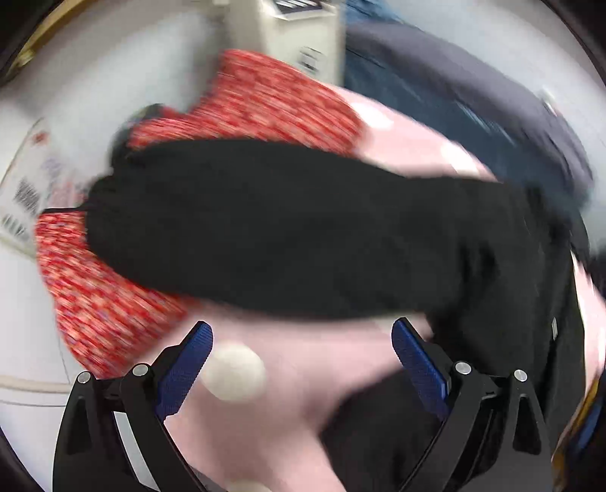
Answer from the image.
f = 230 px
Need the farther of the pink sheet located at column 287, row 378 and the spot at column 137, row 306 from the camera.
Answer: pink sheet located at column 287, row 378
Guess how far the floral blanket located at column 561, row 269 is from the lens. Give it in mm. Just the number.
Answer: Not found
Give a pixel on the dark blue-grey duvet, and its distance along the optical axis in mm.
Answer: column 473, row 101, 571mm
